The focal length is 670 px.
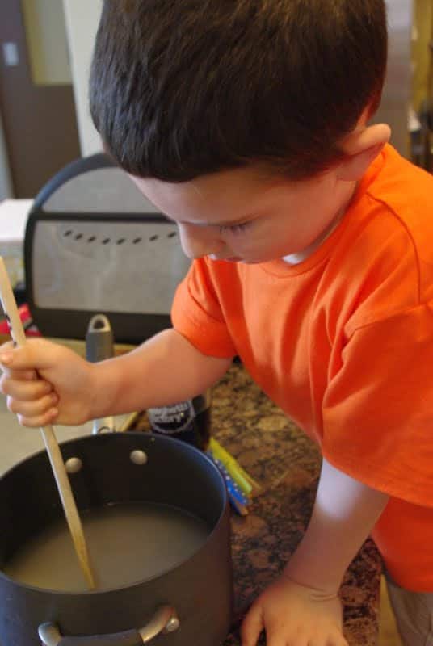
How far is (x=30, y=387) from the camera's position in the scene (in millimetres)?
591

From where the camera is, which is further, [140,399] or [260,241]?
[140,399]

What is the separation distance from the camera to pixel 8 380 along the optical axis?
1.93 ft

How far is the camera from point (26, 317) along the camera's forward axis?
3.60 ft

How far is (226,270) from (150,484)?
0.74 feet

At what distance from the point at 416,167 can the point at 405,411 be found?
22cm

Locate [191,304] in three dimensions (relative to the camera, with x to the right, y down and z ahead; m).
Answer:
(-0.03, -0.02, 0.72)

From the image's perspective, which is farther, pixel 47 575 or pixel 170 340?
pixel 170 340

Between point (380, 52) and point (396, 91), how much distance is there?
567 millimetres

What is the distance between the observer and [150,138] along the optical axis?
42cm

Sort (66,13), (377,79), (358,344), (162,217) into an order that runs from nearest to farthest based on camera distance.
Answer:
(377,79)
(358,344)
(162,217)
(66,13)

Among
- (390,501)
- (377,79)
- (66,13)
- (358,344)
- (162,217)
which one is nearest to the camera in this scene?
(377,79)

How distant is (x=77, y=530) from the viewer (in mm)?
543

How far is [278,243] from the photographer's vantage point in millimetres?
498

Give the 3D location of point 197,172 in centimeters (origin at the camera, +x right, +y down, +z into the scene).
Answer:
(-1, -9, 42)

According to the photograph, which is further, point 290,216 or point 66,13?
point 66,13

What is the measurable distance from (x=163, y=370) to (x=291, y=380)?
142mm

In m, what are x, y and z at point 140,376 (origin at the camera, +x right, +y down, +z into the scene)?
(-0.08, 0.06, 0.70)

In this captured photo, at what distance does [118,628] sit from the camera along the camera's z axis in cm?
44

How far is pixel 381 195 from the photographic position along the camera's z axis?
1.72 ft

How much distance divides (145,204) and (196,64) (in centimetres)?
57

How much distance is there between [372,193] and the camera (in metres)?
0.53

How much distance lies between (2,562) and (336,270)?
0.37 metres
